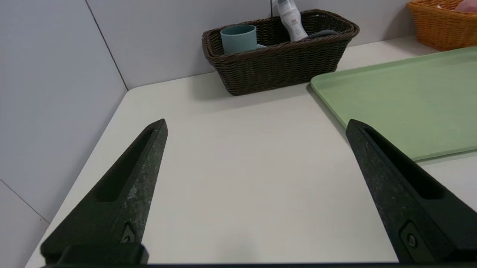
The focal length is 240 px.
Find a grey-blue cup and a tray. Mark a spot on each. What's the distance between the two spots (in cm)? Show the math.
Grey-blue cup: at (232, 41), depth ≈ 45.7 cm
Tray: at (410, 96), depth ≈ 40.8 cm
Gap across the image ≈ 32.5 cm
Depth gap = 45.7 - 40.8 = 4.9 cm
Total distance = √(gap across the image² + depth gap²) = √(32.5² + 4.9²) = 32.9 cm
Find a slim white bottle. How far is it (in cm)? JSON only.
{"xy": [290, 17], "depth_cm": 52.4}
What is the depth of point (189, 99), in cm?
52.9
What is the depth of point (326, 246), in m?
0.24
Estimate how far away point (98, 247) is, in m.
0.06
